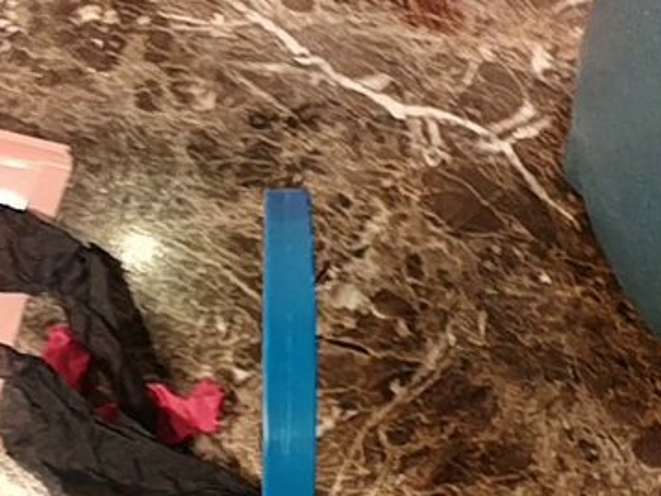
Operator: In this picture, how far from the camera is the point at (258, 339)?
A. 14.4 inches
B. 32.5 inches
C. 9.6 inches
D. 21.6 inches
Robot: C.
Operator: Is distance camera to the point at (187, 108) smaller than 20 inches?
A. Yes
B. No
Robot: A.
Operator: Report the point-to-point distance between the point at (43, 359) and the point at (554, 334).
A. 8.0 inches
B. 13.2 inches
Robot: A.
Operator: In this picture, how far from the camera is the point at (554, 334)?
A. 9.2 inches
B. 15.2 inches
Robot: A.
